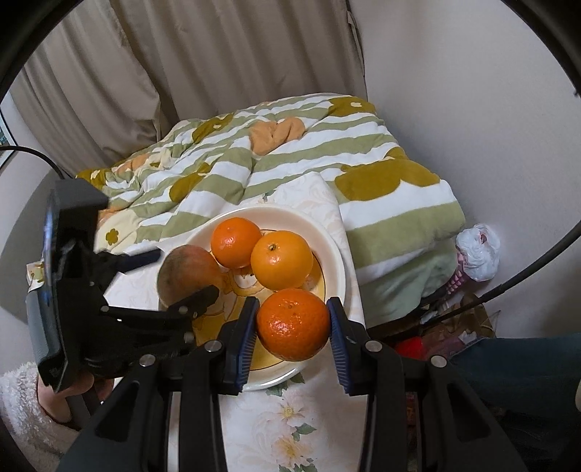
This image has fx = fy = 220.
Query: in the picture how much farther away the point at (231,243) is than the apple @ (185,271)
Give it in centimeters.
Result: The point at (231,243) sits 3.9 centimetres further back.
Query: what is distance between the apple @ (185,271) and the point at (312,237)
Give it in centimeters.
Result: Around 12.9 centimetres.
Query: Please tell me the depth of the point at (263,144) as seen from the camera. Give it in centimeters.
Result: 70.7 centimetres, roughly.
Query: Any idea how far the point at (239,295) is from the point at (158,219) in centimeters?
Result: Approximately 58.9 centimetres.
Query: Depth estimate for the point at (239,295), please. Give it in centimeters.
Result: It's about 23.3 centimetres away.
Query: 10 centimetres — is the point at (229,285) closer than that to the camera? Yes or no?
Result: No
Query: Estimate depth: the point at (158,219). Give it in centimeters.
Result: It's roughly 65.0 centimetres from the lens.
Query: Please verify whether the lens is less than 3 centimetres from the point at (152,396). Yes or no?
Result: No
